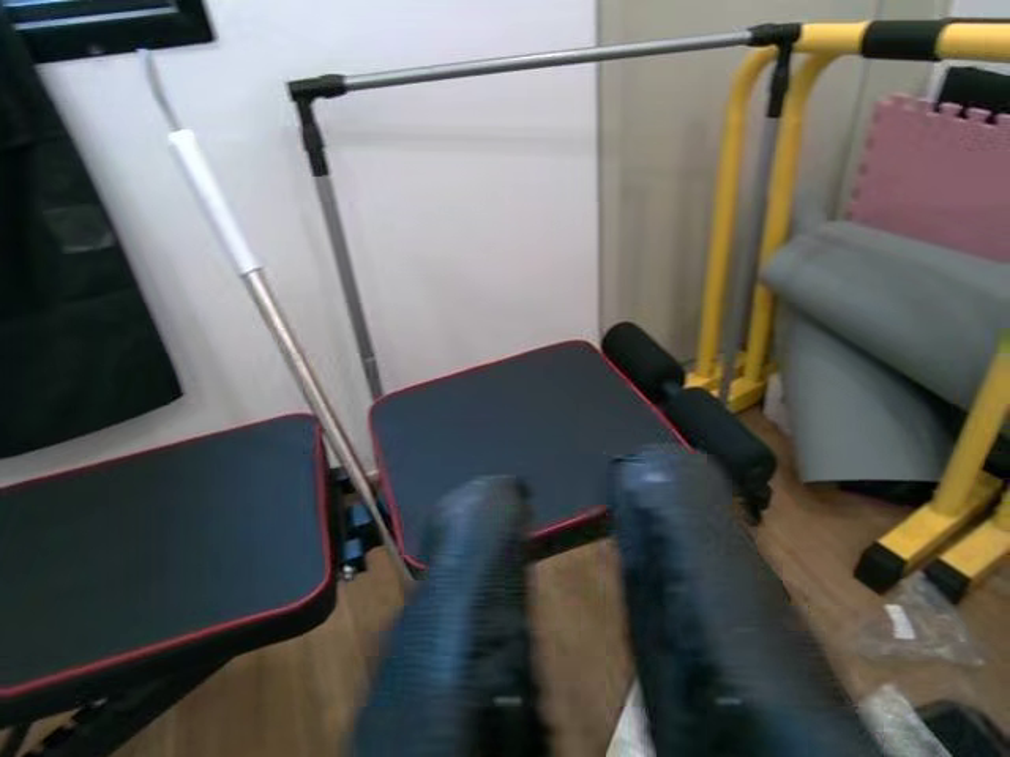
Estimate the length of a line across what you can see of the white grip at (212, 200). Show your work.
Actual size ≈ 13.3 cm
Edges: (177, 131), (249, 271)
Size in the image = √((249 − 177)² + (271 − 131)²) = 157 px
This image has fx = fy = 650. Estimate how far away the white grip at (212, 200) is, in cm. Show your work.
Distance = focal length × actual size ÷ size in the image = 650 × 13.3 ÷ 157 = 55.1 cm
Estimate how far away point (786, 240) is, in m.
1.163
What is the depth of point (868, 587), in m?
0.981
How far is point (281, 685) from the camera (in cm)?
90.5
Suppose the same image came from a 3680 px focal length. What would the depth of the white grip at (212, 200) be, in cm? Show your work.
Distance = focal length × actual size ÷ size in the image = 3680 × 13.3 ÷ 157 = 311.7 cm
